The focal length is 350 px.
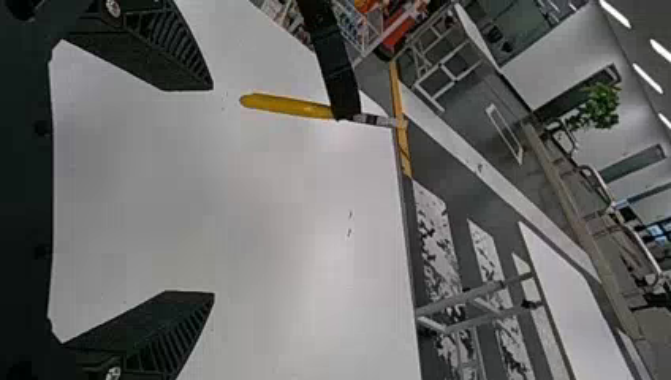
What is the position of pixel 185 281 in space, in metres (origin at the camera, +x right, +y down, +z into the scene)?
(-0.151, 0.090, 0.334)

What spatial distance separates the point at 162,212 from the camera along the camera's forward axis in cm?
35.2

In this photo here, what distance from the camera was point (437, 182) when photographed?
9.292 feet

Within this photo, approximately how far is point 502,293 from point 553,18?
257.60 inches

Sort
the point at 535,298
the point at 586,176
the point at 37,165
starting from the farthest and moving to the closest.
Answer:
the point at 586,176 → the point at 535,298 → the point at 37,165

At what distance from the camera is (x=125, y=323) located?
0.486 ft

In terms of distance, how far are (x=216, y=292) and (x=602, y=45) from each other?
9.114 m

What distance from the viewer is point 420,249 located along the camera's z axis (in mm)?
2124

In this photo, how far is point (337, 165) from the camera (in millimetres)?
612

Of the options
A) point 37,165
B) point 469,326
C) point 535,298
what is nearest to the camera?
point 37,165

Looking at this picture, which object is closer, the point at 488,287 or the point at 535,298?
the point at 488,287

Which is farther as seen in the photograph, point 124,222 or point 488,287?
point 488,287

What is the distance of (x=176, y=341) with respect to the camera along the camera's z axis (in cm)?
15.6

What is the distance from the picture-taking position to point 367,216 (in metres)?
0.599

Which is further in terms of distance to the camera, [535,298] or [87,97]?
[535,298]

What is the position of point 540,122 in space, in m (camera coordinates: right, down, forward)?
(4.517, -1.490, 7.734)

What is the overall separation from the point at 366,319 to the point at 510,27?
26.306ft

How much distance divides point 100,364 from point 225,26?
23.50 inches

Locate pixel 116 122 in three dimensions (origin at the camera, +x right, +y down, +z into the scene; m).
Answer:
(-0.241, -0.071, 0.366)

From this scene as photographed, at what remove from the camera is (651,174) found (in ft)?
28.637

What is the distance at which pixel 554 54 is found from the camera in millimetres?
7158

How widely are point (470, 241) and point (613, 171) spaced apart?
8.781 m

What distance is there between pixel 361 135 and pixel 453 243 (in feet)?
6.510
